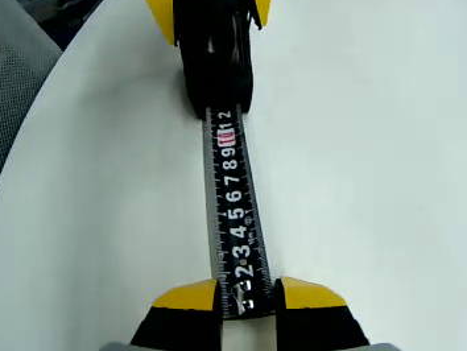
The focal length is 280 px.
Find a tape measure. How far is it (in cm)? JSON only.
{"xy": [244, 279], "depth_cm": 11.5}
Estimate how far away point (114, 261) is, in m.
0.133
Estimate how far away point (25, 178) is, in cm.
16.8
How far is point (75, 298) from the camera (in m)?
0.118
